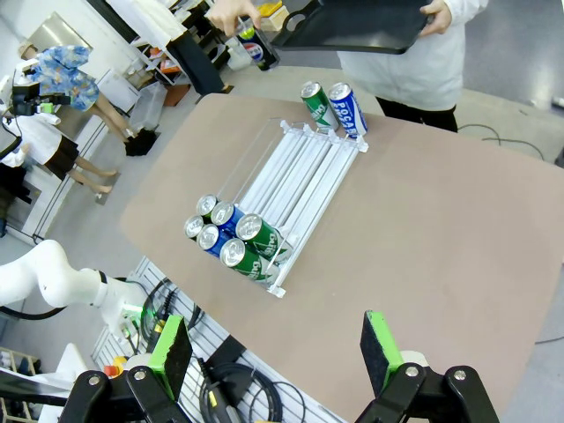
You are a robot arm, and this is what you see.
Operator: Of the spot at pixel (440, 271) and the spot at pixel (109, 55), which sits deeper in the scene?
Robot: spot at pixel (109, 55)
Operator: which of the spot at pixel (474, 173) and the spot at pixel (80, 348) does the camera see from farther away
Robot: spot at pixel (80, 348)
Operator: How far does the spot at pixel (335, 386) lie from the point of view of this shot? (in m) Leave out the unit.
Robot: 0.502
